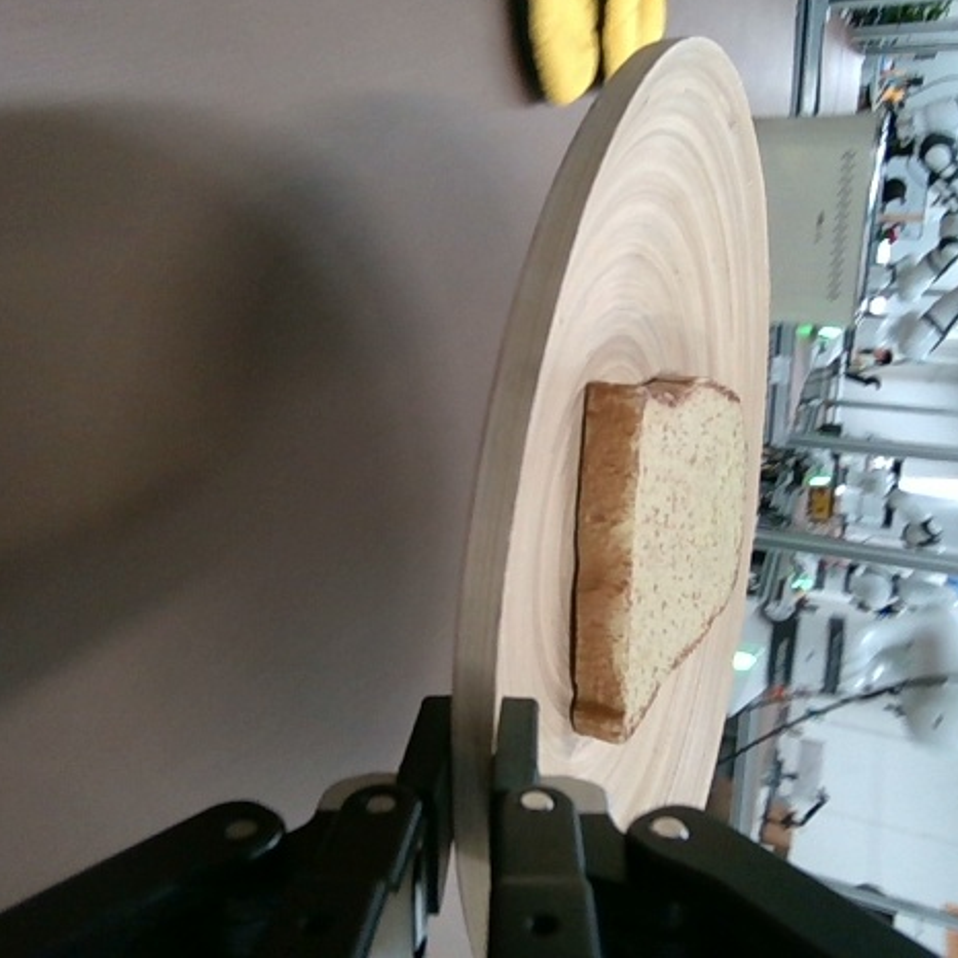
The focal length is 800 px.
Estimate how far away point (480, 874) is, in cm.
14.4
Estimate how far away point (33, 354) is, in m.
0.191
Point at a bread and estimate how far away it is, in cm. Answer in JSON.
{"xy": [658, 514], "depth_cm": 24.8}
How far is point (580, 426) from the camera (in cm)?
23.3
